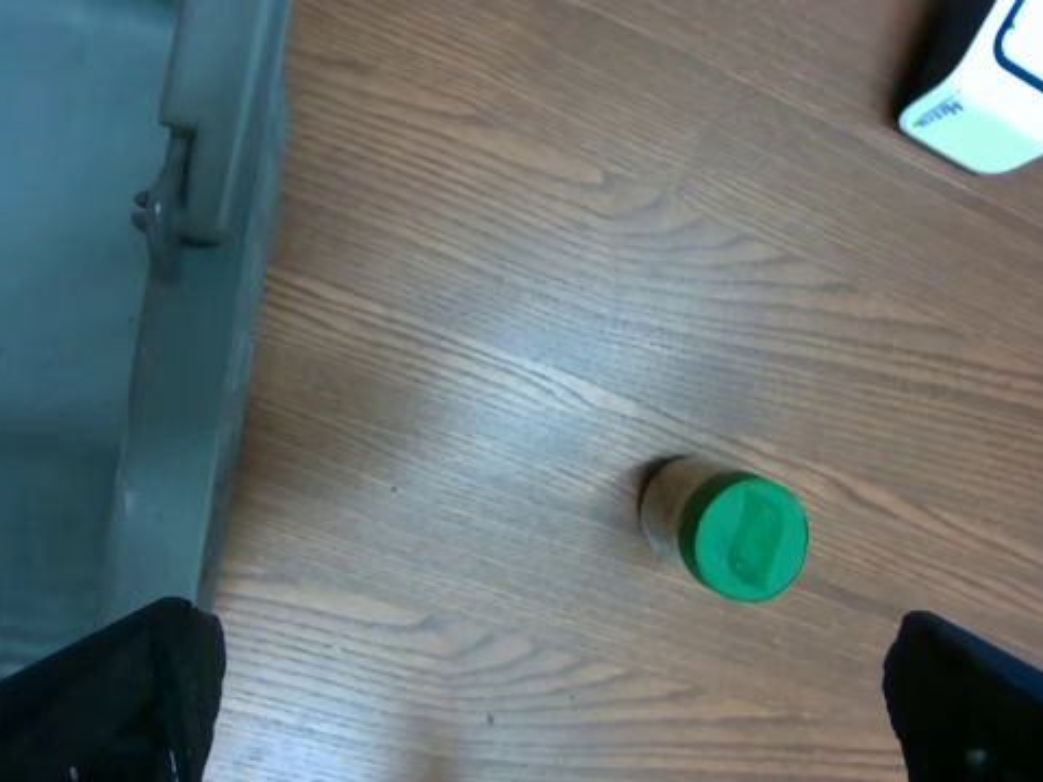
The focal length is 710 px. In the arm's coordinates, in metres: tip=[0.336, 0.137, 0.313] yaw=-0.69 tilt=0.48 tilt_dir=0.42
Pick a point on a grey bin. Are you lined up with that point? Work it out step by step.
Grey bin: at (1, 326)
Where the gripper would land: (419, 435)
Gap right in the image: about -0.210 m
Gap up in the image: about 0.057 m
Image right, in the arm's axes = (cos(yaw), sin(yaw)) = (cos(-0.69), sin(-0.69)) = (0.771, -0.637)
Image up, in the arm's axes = (-sin(yaw), cos(yaw)) = (0.637, 0.771)
Move = gap right * image right + gap up * image up = -0.210 * (0.771, -0.637) + 0.057 * (0.637, 0.771) = (-0.126, 0.178) m
New position = tip + move = (0.336, 0.137) + (-0.126, 0.178) = (0.210, 0.315) m
Distance to move = sqrt((-0.126)^2 + 0.178^2) = 0.218 m
Lined up (within 0.02 m)? 0.218 >= 0.02, so no
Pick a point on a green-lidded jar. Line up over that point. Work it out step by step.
Green-lidded jar: at (739, 533)
Where the gripper would land: (419, 435)
Gap right in the image: about 0.158 m
Gap up in the image: about -0.045 m
Image right, in the arm's axes = (cos(yaw), sin(yaw)) = (cos(-0.69), sin(-0.69)) = (0.771, -0.637)
Image up, in the arm's axes = (-sin(yaw), cos(yaw)) = (0.637, 0.771)
Move = gap right * image right + gap up * image up = 0.158 * (0.771, -0.637) + (-0.045) * (0.637, 0.771) = (0.093, -0.135) m
New position = tip + move = (0.336, 0.137) + (0.093, -0.135) = (0.429, 0.002) m
Distance to move = sqrt(0.093^2 + (-0.135)^2) = 0.164 m
Lined up before the move (within 0.02 m)? 0.164 >= 0.02, so no
